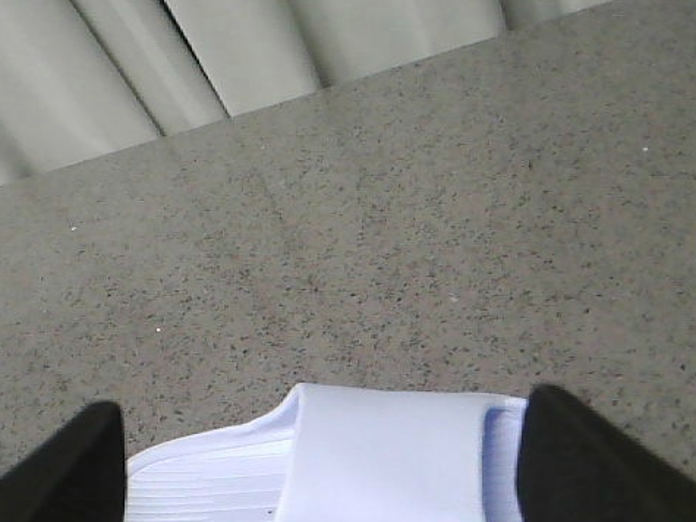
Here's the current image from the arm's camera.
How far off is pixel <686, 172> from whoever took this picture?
approximately 0.412 metres
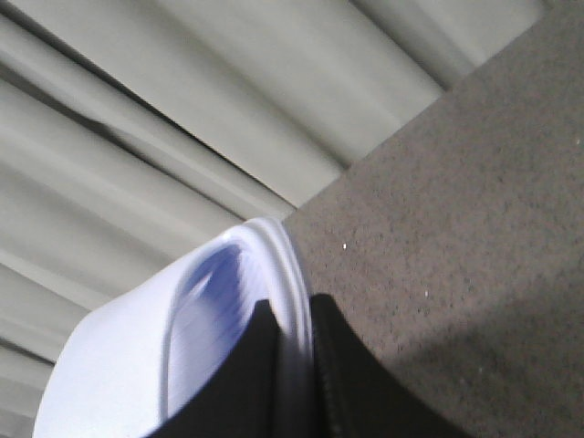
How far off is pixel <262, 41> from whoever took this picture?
approximately 0.545 metres
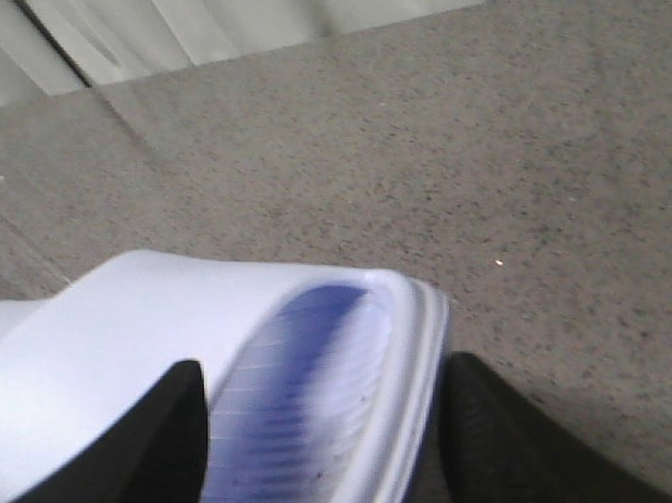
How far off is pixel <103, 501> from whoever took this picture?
approximately 0.072 metres
